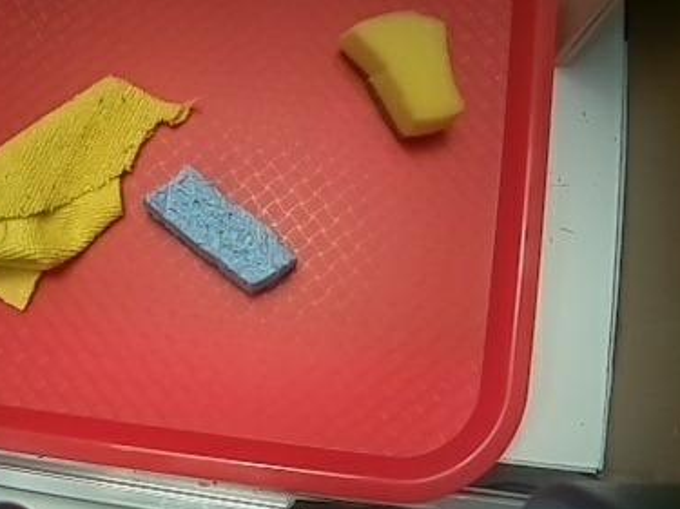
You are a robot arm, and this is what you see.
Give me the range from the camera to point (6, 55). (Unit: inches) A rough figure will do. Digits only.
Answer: 12
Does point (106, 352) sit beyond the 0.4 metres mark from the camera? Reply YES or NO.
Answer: NO
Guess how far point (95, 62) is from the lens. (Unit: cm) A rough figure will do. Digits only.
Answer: 30
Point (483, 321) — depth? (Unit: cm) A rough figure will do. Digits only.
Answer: 29
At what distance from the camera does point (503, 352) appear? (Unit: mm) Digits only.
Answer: 281
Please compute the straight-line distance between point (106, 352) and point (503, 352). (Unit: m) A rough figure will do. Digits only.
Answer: 0.19
